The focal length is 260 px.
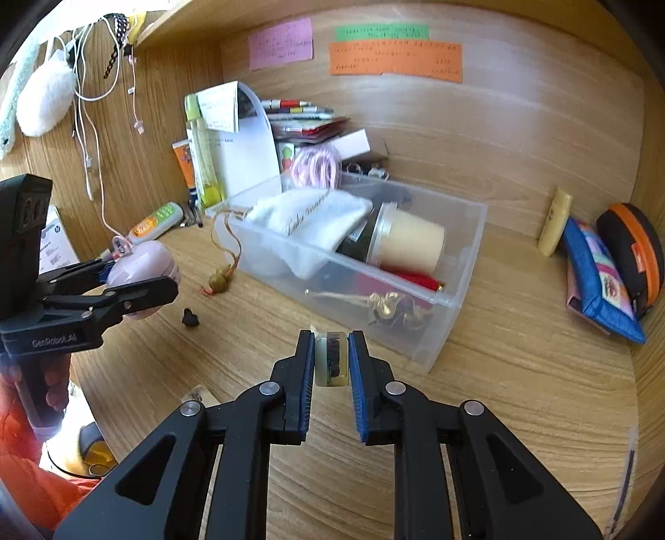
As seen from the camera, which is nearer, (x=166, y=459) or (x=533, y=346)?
(x=166, y=459)

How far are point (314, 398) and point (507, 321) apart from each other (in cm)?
19.3

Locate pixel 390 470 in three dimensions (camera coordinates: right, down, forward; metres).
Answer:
(0.039, 0.122, 0.124)

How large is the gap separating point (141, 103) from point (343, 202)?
412mm

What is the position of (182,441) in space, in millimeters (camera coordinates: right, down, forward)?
(-38, 43, 48)

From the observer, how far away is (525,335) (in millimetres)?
189

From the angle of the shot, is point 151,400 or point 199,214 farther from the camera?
point 199,214

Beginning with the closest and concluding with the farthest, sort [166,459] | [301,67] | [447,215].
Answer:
[166,459] < [447,215] < [301,67]

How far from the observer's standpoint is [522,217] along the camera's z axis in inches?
12.09

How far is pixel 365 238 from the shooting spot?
0.24 m

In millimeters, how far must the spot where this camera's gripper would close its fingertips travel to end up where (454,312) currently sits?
71

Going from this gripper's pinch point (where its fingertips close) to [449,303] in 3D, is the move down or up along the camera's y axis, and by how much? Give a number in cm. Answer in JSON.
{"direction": "up", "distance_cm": 2.2}

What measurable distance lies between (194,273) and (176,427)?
0.27 m

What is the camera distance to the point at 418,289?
0.465 feet

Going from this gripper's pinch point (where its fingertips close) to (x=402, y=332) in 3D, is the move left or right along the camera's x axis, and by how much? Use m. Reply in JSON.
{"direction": "right", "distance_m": 0.051}

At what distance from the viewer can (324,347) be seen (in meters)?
0.11

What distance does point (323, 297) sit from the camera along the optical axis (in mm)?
210

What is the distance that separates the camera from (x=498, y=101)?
230 mm

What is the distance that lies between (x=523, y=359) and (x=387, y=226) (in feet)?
0.58

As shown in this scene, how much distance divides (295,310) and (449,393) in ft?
0.50

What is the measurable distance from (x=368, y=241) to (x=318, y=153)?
5.42 inches

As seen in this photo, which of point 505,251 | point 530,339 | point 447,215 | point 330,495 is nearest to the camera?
point 330,495

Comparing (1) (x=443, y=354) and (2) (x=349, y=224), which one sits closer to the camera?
(1) (x=443, y=354)

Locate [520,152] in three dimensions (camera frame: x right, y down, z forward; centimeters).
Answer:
(27.2, -17.5, 25.5)

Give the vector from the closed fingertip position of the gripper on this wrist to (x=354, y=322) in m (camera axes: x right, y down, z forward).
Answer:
(0.020, 0.001, 0.075)

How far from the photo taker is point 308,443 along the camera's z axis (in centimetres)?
14.3

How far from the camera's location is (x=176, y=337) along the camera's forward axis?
212mm
